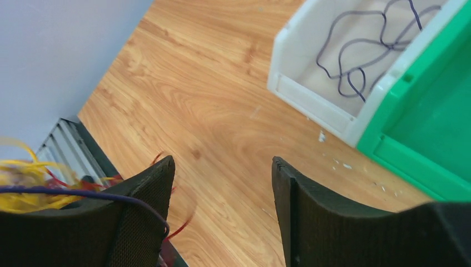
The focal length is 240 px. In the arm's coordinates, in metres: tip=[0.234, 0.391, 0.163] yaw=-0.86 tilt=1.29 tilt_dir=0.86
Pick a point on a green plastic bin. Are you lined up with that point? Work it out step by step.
Green plastic bin: pixel (416, 138)
Going straight down, the gripper lands at: (287, 193)
Error right in the picture ≈ 0.131 m
Error up in the picture ≈ 0.043 m
Picture right, in the arm's axes = (cos(yaw), sin(yaw)) = (cos(-0.86), sin(-0.86)) = (0.652, -0.758)
Picture up, in the arm's axes = (-sin(yaw), cos(yaw)) = (0.758, 0.652)
Move = error right · picture right + error up · picture up = 0.131 · (0.652, -0.758) + 0.043 · (0.758, 0.652) = (0.118, -0.071) m
Goal = tip + move = (0.234, 0.391) + (0.118, -0.071) = (0.352, 0.320) m
Distance to move = √(0.118² + (-0.071)²) = 0.138 m
Lined up (within 0.02 m)? 0.138 ≥ 0.02, so no
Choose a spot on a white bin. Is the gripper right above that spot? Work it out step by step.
White bin: pixel (306, 97)
Going straight down, the gripper lands at: (287, 193)
Error right in the picture ≈ 0.040 m
Error up in the picture ≈ 0.091 m
Picture right, in the arm's axes = (cos(yaw), sin(yaw)) = (cos(-0.86), sin(-0.86)) = (0.652, -0.758)
Picture up, in the arm's axes = (-sin(yaw), cos(yaw)) = (0.758, 0.652)
Move = error right · picture right + error up · picture up = 0.040 · (0.652, -0.758) + 0.091 · (0.758, 0.652) = (0.095, 0.029) m
Goal = tip + move = (0.234, 0.391) + (0.095, 0.029) = (0.329, 0.420) m
Distance to move = √(0.095² + 0.029²) = 0.099 m
Lined up (within 0.02 m)? 0.099 ≥ 0.02, so no
